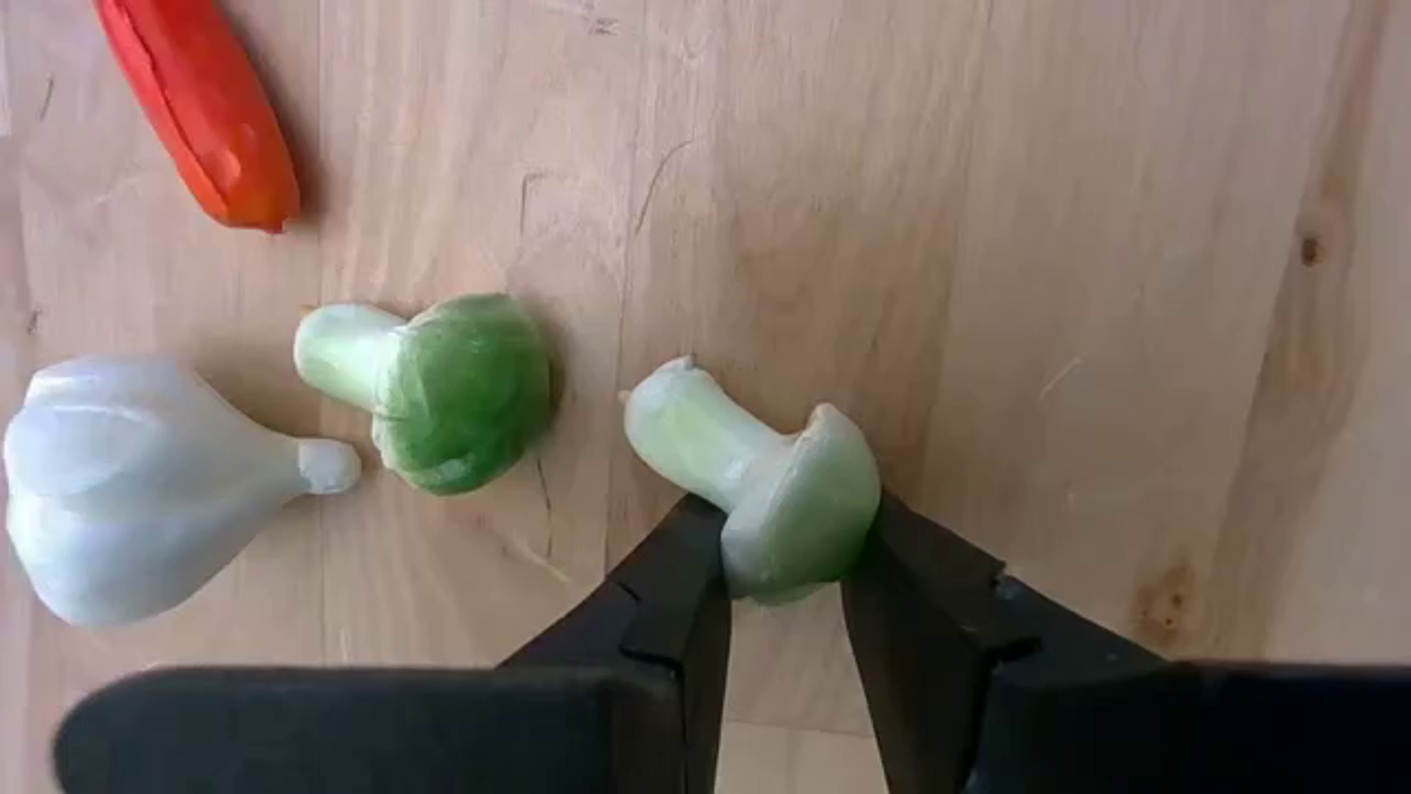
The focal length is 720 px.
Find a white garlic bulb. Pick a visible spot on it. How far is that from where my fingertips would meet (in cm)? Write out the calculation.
Where the fingertips would meet: at (777, 529), depth ≈ 11.0 cm
White garlic bulb: at (135, 479), depth ≈ 8.6 cm
Forward = object depth − fingertip depth = 8.6 − 11.0 = -2.4 cm
Right of the fingertips ≈ -8.0 cm
Down from the fingertips ≈ -1.0 cm
Distance = √(forward² + right² + down²) = √((-2.4)² + (-8.0)² + (-1.0)²) = 8.4 cm
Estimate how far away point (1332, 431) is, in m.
0.106
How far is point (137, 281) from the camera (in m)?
0.109
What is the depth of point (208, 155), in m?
0.094
